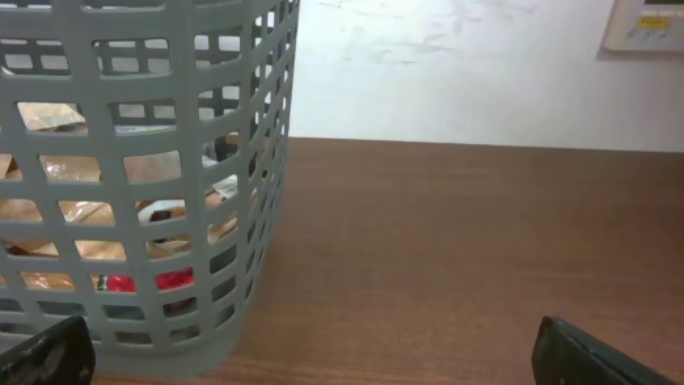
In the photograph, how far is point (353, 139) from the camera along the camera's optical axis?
62.8 centimetres

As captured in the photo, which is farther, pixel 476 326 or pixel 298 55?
pixel 298 55

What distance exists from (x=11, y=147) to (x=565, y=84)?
0.621 metres

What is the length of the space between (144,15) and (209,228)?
11.0 cm

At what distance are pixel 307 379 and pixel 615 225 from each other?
366 mm

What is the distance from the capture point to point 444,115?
2.001ft

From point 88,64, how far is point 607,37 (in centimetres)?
60.4

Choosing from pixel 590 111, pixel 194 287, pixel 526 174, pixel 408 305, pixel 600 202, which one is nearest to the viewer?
pixel 194 287

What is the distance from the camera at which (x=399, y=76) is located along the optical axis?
580mm

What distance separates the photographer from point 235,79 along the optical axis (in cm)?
18.3

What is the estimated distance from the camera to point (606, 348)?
7.9 centimetres

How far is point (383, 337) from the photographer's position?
1.034ft

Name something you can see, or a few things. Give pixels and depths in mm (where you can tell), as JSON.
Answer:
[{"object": "beige control panel", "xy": [675, 1], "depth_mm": 519}, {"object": "basket wall", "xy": [281, 146]}]

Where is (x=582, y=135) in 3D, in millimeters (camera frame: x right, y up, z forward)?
(344, 82, 626)

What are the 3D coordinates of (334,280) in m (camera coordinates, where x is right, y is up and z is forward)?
(-0.007, -0.075, 0.364)

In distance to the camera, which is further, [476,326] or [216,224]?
[476,326]

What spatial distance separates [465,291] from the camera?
36.1cm

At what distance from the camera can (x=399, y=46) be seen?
0.558 m
